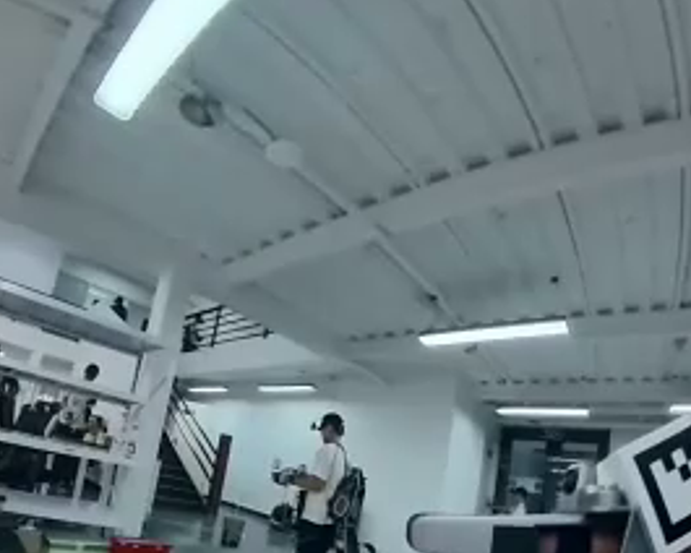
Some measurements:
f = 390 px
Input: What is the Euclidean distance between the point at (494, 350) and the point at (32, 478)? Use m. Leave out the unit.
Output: 4.76
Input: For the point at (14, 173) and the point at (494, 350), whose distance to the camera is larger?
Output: point at (494, 350)
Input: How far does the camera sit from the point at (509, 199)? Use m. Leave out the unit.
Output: 2.31
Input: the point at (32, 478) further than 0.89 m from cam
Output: yes
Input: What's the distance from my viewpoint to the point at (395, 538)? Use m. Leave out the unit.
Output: 4.47
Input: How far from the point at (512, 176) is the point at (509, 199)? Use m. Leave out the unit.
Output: 0.12
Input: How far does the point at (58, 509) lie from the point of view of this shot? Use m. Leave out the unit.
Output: 1.59
